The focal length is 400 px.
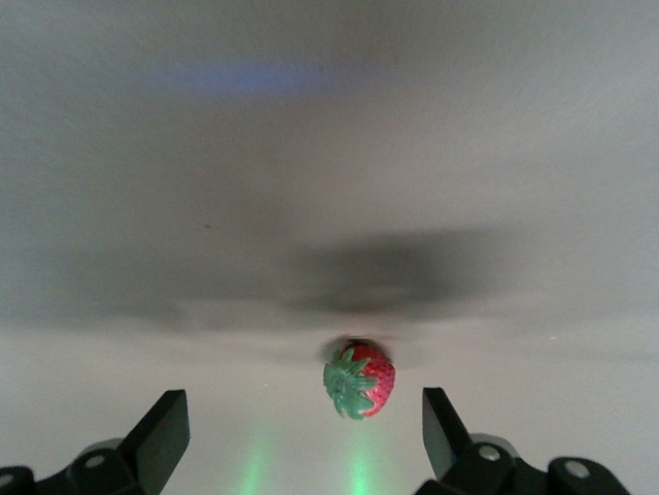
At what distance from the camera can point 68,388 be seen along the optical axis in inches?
10.05

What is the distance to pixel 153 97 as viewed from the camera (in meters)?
0.11

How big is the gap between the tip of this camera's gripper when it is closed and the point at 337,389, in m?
0.02

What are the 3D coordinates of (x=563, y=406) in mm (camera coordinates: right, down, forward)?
(130, 89, 222)

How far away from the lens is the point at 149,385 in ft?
0.79

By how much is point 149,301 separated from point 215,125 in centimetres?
10.0

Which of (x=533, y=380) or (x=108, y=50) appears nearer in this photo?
(x=108, y=50)

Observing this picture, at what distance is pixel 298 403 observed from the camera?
0.24 metres

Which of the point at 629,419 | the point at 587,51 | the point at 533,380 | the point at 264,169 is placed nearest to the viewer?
the point at 587,51

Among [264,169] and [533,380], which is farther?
[533,380]

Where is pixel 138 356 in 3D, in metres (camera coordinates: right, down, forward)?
(-0.106, 0.059, 0.217)

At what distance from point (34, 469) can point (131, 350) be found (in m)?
0.31

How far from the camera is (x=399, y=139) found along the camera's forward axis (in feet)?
0.38

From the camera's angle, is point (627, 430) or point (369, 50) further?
point (627, 430)

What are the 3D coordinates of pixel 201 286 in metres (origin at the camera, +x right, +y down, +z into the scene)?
(-0.055, 0.016, 0.168)

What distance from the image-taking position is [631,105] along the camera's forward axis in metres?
0.10

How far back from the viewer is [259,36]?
9.8cm

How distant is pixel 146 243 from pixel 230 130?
0.211 feet

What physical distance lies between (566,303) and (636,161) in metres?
0.07

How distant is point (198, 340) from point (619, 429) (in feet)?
0.82

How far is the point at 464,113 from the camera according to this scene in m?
0.11

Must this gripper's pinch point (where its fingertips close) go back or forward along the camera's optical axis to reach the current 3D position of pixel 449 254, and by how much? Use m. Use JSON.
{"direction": "back", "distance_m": 0.019}

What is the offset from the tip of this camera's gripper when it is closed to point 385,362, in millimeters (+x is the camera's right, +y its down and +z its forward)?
(35, -8, 18)

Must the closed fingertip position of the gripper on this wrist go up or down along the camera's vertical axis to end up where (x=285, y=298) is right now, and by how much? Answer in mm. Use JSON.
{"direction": "up", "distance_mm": 39}

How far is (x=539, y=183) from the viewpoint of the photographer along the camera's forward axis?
121 millimetres

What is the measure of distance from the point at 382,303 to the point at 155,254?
0.09 m

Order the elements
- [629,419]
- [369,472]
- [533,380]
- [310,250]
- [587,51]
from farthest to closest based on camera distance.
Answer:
[369,472] > [629,419] > [533,380] > [310,250] > [587,51]
